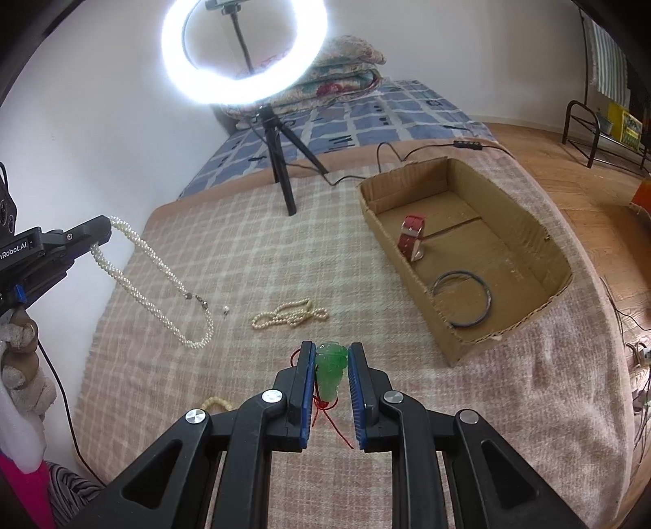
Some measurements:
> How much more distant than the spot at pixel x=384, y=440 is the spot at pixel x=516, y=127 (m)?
1.046 m
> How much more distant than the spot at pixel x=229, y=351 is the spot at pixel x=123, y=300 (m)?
0.132 m
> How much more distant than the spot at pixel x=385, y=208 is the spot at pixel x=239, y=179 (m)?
0.215 m
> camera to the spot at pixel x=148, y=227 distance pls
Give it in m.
0.585 m
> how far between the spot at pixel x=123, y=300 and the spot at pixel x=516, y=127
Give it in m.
2.209 m
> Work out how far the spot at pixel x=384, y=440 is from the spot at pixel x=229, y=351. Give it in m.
0.275 m
